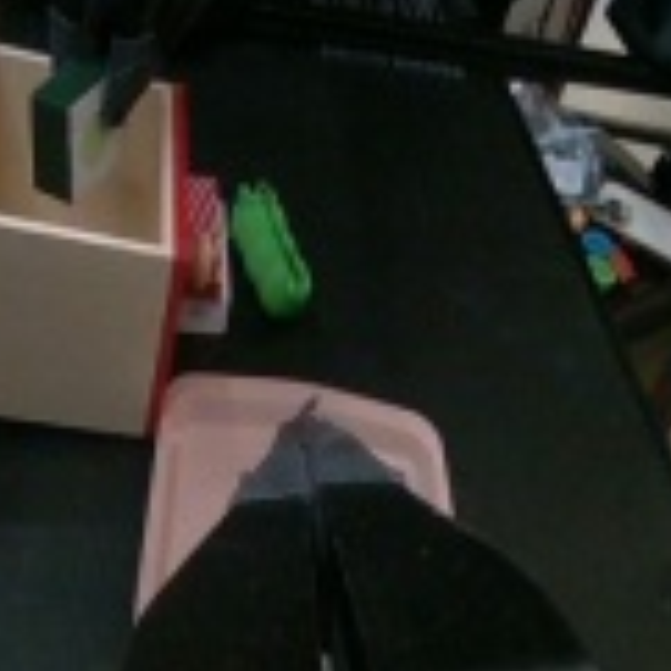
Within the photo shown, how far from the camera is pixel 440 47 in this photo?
765 mm

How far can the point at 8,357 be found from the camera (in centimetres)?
39.7

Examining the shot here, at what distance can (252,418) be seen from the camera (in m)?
0.450

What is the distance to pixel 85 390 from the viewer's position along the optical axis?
0.411 meters

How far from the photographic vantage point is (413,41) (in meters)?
0.759
